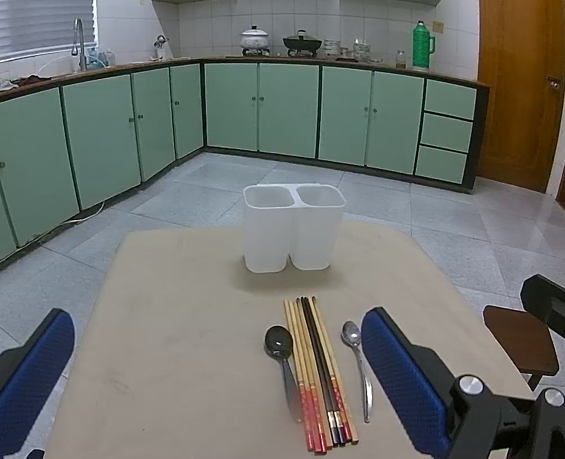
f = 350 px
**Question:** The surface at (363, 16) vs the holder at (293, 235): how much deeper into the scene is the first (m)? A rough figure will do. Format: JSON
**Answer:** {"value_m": 1.9}

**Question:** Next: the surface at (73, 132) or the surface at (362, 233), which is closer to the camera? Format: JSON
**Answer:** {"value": "surface at (362, 233)"}

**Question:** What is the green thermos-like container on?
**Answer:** It is on the countertop at the back of the kitchen.

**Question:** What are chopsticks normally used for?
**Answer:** Picking up food

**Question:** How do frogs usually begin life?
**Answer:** Most frogs hatch from eggs as tadpoles that live in water.

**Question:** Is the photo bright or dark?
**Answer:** The photo is bright and evenly lit.

